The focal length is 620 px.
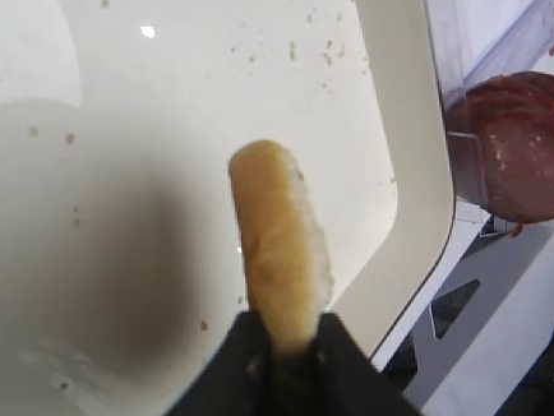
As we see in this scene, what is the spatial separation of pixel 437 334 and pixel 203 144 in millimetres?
344

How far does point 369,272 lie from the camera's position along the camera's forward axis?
10.87 inches

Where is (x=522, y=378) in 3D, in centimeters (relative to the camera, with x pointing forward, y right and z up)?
(51.2, 20.1, -14.0)

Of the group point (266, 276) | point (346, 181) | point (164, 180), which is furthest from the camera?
point (346, 181)

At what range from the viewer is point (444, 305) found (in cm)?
47.2

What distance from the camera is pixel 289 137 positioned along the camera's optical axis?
0.221 meters

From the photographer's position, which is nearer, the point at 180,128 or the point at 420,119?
the point at 180,128

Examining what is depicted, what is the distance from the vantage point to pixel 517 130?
10.14 inches

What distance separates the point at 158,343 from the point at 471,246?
0.312 metres

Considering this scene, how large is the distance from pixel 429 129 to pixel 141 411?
0.156 meters

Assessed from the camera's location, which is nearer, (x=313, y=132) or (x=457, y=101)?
(x=313, y=132)

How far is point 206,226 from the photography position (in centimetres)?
19.9

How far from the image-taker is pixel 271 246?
0.111 metres

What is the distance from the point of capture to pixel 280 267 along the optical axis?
10.9 cm

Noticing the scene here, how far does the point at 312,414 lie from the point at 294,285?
0.84 inches

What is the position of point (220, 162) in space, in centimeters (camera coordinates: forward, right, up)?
(19.8, -1.8, 1.4)

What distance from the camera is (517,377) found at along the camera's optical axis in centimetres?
50.6

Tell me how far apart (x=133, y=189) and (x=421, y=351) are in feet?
1.217

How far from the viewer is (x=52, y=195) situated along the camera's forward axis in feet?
0.517

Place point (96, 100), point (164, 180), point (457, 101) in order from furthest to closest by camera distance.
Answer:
point (457, 101)
point (164, 180)
point (96, 100)

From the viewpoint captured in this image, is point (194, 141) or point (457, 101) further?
point (457, 101)

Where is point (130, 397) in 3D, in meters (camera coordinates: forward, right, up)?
(0.190, -0.044, -0.057)
